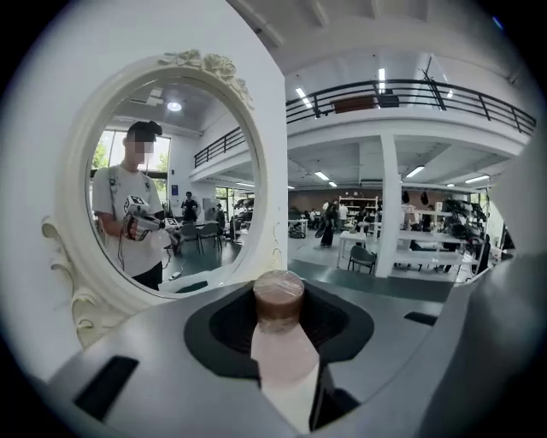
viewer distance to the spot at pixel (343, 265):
2.63 m
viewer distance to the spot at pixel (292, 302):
0.07 m
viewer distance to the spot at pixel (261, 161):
0.41 m
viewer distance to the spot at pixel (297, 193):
5.36 m
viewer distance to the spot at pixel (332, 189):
4.86 m
